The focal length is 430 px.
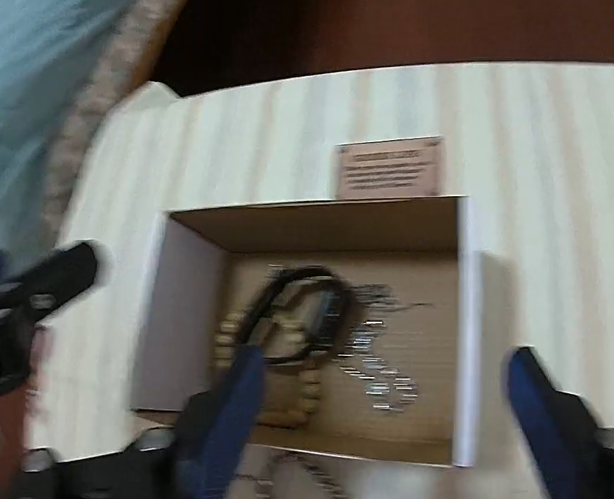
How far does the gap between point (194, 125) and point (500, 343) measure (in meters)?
0.309

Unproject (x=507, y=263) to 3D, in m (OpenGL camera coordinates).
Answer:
(0.117, -0.008, -0.234)

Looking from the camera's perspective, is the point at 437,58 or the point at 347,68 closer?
the point at 437,58

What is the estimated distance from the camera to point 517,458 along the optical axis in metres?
0.196

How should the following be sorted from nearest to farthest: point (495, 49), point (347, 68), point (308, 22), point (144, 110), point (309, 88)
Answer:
point (309, 88)
point (144, 110)
point (495, 49)
point (347, 68)
point (308, 22)

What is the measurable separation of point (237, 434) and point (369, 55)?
3.216ft

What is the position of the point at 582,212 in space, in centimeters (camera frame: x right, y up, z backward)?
(16.6, 2.3, -22.4)

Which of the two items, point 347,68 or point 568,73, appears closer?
point 568,73

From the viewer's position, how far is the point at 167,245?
25.3 cm

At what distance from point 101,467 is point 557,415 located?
0.313 feet

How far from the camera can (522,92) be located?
0.870ft

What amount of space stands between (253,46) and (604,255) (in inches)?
43.04

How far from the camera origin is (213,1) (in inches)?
49.90

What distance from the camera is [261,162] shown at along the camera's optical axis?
0.329 m

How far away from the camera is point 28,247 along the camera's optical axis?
0.412 m

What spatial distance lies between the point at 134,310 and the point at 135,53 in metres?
0.415

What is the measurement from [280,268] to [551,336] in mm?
175

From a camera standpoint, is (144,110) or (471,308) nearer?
(471,308)

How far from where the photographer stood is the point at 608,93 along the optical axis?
239 millimetres

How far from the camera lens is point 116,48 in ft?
1.727

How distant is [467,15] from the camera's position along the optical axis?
2.850 feet

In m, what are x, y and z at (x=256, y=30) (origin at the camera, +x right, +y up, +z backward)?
(-0.163, 0.616, -1.116)

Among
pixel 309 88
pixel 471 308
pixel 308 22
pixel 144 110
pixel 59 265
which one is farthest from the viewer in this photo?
pixel 308 22
